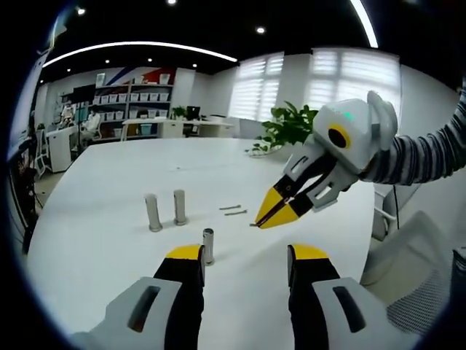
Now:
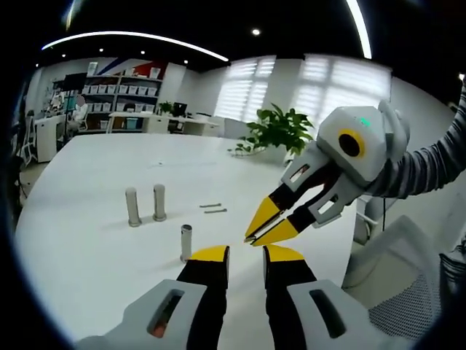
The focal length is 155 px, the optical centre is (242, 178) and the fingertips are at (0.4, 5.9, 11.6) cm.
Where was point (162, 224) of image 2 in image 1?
[183, 228]
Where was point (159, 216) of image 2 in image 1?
[180, 221]
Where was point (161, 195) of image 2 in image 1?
[181, 199]
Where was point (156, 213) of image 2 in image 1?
[176, 217]
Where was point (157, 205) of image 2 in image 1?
[178, 210]
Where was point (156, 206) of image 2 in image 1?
[177, 211]
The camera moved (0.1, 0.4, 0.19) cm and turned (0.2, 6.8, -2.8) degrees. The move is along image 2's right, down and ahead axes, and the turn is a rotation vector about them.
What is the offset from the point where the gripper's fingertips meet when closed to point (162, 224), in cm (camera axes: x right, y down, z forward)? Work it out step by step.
Same point in image 1: (183, 228)
Lens distortion: too large to triangulate
Estimated depth ≈ 23.9 cm
Right of the camera ≈ -14.2 cm
Down from the camera ≈ 8.1 cm
Offset = (right, down, depth) − fingertips = (-14.2, 8.1, 23.9) − (0.4, 5.9, 11.6) = (-14.6, 2.2, 12.3) cm
Would closing now pinch that exact spot? no
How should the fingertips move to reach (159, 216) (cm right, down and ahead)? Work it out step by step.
Same point in image 1: (180, 221)
Lens distortion: too large to triangulate
Estimated depth ≈ 24.3 cm
Right of the camera ≈ -15.1 cm
Down from the camera ≈ 6.9 cm
Offset = (right, down, depth) − fingertips = (-15.1, 6.9, 24.3) − (0.4, 5.9, 11.6) = (-15.5, 1.0, 12.7) cm
Would closing now pinch that exact spot? no
